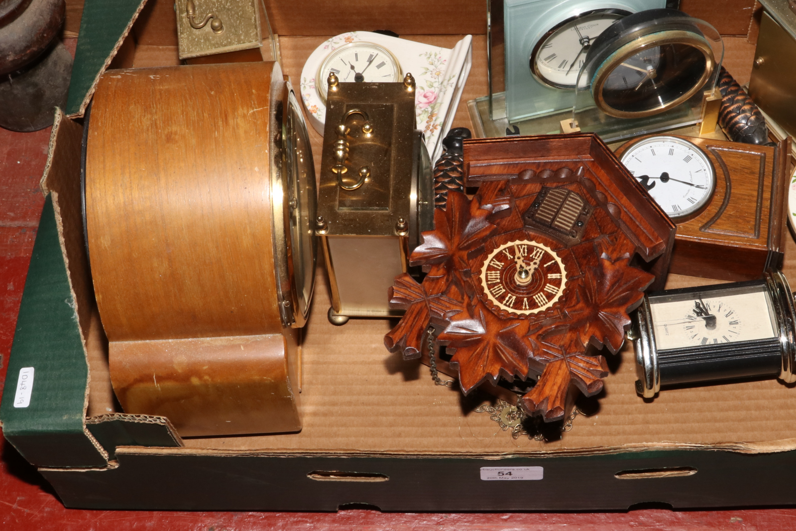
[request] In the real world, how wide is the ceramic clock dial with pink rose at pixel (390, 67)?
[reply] 117 mm
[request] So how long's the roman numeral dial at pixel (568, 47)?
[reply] 69 mm
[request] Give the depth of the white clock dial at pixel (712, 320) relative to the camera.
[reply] 947 mm
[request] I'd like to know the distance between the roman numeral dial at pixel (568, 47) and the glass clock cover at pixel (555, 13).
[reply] 36 mm
